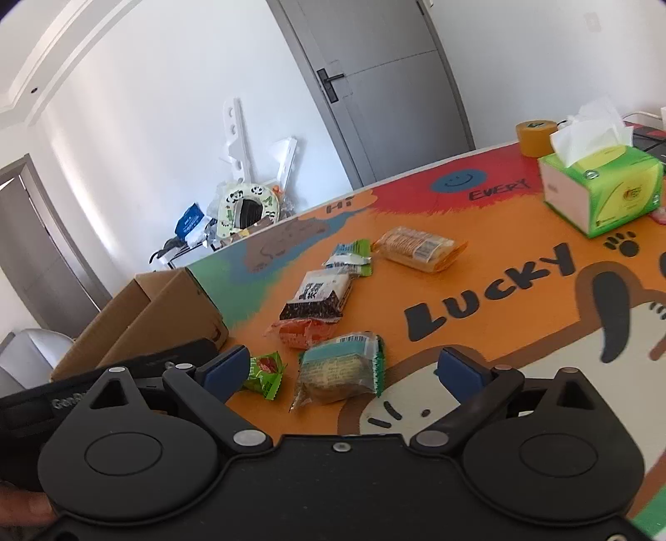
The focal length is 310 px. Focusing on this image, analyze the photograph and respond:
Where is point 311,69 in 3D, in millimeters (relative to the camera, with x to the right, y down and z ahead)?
(-178, -1216, 1554)

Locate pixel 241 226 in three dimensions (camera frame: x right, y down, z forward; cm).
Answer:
(-59.6, -28.5, 177.6)

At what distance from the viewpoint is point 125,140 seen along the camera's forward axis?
1.70 metres

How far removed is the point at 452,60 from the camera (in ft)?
4.65

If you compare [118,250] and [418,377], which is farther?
[118,250]

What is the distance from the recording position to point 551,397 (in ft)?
0.21

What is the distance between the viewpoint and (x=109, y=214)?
2.02 metres

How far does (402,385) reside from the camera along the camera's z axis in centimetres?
20.7

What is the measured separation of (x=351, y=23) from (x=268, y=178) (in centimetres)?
112.6

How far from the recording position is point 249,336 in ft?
1.08

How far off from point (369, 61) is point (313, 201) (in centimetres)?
97.4

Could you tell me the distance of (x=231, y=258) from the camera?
1.860ft

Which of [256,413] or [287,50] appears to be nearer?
[256,413]

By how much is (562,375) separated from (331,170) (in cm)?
195.3

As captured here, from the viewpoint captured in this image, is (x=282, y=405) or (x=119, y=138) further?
(x=119, y=138)

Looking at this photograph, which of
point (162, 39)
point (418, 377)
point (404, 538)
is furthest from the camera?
point (162, 39)

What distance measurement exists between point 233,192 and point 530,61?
1558 millimetres

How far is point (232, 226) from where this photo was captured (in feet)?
5.71

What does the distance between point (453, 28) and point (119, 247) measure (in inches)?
114.27

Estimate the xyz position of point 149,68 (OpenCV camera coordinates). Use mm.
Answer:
(-1290, -1386, 1443)

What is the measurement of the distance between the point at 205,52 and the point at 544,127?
1.96 m

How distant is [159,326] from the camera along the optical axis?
25.9 cm

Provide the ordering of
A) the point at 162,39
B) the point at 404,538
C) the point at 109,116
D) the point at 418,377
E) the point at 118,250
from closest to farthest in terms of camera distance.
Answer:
the point at 404,538, the point at 418,377, the point at 162,39, the point at 109,116, the point at 118,250
